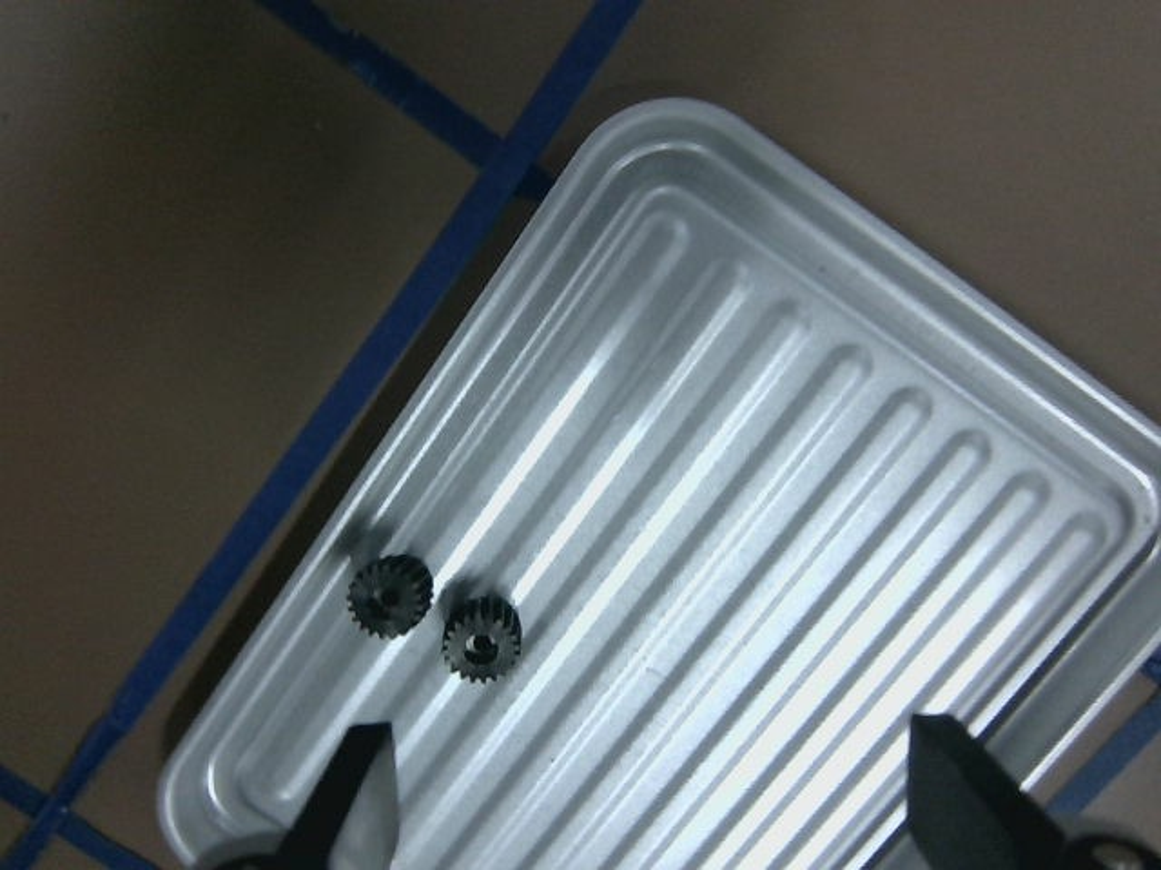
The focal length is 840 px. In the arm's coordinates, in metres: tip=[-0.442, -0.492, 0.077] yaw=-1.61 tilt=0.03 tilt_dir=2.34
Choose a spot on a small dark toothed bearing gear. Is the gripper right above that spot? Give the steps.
Small dark toothed bearing gear: pixel (481, 633)
Spot straight below the gripper: (632, 601)
Error right in the picture ≈ -0.042 m
Error up in the picture ≈ -0.005 m
Picture right, in the arm's axes = (cos(yaw), sin(yaw)) = (cos(-1.61), sin(-1.61)) = (-0.039, -0.999)
Picture up, in the arm's axes = (-sin(yaw), cos(yaw)) = (0.999, -0.039)
Move = error right * picture right + error up * picture up = -0.042 * (-0.039, -0.999) + (-0.005) * (0.999, -0.039) = (-0.003, 0.042) m
Goal = tip + move = (-0.442, -0.492) + (-0.003, 0.042) = (-0.445, -0.450) m
Distance to move = sqrt((-0.003)^2 + 0.042^2) = 0.042 m
Lined up (within 0.02 m)? 0.042 >= 0.02, so no
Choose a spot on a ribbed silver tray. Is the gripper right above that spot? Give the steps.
Ribbed silver tray: pixel (788, 499)
Spot straight below the gripper: (632, 601)
Error right in the picture ≈ 0.043 m
Error up in the picture ≈ 0.030 m
Picture right, in the arm's axes = (cos(yaw), sin(yaw)) = (cos(-1.61), sin(-1.61)) = (-0.039, -0.999)
Picture up, in the arm's axes = (-sin(yaw), cos(yaw)) = (0.999, -0.039)
Move = error right * picture right + error up * picture up = 0.043 * (-0.039, -0.999) + 0.030 * (0.999, -0.039) = (0.028, -0.044) m
Goal = tip + move = (-0.442, -0.492) + (0.028, -0.044) = (-0.414, -0.536) m
Distance to move = sqrt(0.028^2 + (-0.044)^2) = 0.052 m
Lined up (within 0.02 m)? 0.052 >= 0.02, so no
